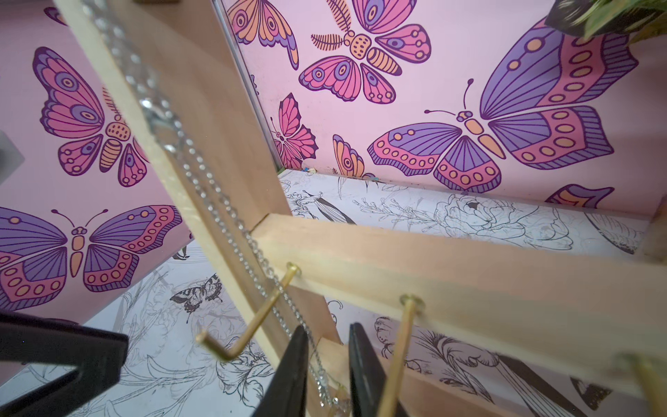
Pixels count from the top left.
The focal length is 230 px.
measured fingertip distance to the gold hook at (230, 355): 41mm
